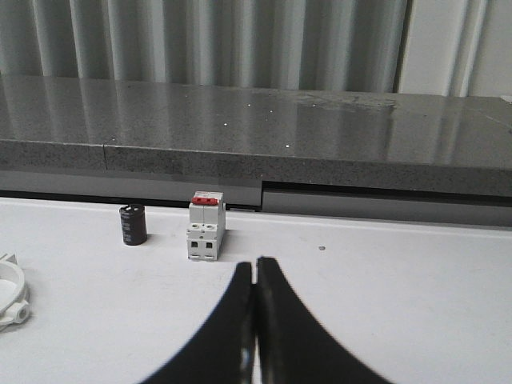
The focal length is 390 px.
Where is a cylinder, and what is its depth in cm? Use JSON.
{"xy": [132, 214], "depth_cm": 48.6}
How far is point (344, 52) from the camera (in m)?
1.004
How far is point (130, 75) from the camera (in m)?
1.102
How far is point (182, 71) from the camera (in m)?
1.097
